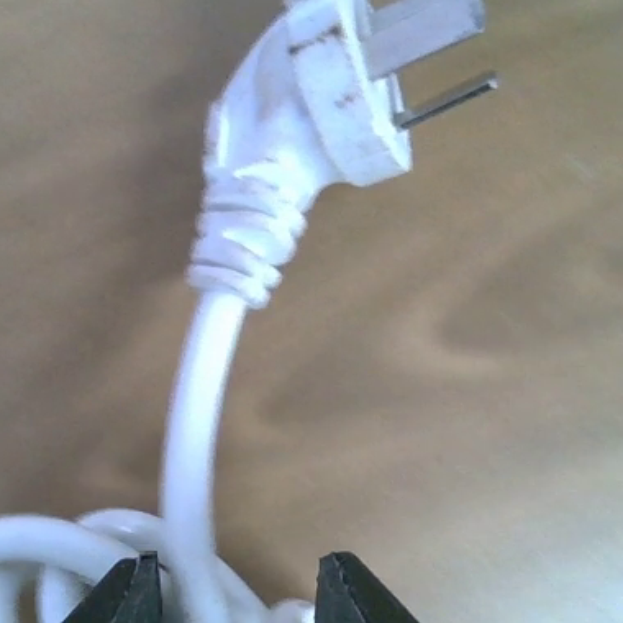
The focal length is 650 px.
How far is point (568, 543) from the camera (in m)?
0.121
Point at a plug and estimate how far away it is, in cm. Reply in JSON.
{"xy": [310, 115], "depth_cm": 9.1}
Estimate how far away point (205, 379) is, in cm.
9.6
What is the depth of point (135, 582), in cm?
7.5
